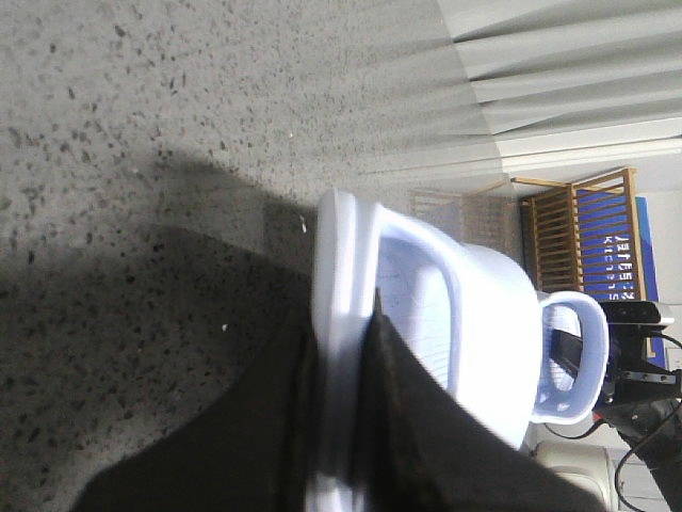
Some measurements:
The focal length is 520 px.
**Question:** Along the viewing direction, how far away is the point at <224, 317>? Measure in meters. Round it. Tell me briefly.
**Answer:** Somewhere near 0.17 m.

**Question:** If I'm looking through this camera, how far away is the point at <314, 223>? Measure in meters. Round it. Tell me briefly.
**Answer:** Somewhere near 0.24 m.

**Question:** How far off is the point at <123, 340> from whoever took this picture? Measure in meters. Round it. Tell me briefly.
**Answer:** Looks like 0.13 m.

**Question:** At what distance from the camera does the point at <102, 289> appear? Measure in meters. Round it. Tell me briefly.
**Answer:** Around 0.13 m.

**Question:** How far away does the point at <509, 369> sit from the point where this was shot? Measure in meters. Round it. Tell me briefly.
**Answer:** The camera is 0.19 m from the point at <509, 369>.

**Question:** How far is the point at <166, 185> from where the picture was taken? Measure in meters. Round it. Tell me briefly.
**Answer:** I'd estimate 0.15 m.

